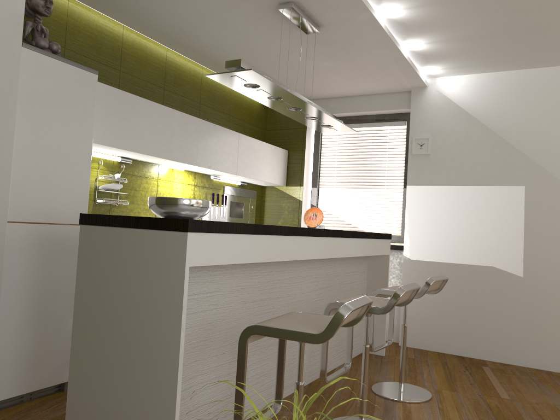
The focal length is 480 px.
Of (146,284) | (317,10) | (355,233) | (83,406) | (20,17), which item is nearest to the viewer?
(146,284)

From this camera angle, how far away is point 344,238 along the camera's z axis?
3518 mm

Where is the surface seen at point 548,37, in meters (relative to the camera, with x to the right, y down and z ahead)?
(2.12, -1.36, 3.83)

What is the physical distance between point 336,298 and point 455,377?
45.4 inches

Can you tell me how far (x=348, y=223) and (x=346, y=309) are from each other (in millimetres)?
3911

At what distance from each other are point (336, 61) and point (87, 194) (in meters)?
2.50

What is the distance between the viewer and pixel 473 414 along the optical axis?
3.12 m

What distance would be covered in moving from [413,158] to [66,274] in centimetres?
349

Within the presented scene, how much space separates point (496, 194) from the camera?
15.1 feet

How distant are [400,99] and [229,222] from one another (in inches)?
141

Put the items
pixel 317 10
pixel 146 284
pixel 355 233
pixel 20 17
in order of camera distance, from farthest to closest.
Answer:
pixel 355 233
pixel 317 10
pixel 20 17
pixel 146 284

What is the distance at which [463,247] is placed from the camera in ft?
15.5

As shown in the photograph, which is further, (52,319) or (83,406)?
(52,319)

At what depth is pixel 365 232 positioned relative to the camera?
389cm

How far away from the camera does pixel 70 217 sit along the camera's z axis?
3061 millimetres

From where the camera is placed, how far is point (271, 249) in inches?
102

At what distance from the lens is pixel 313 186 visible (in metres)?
5.84

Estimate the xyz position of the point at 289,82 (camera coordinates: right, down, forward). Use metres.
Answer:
(0.10, -1.35, 5.12)

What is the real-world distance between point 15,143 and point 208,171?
213 centimetres

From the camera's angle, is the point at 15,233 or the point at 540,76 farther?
the point at 540,76

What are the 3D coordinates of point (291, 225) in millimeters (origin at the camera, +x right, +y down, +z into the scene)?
(140, 179, 5769)

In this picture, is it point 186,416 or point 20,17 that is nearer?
point 186,416

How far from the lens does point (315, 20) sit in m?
3.58
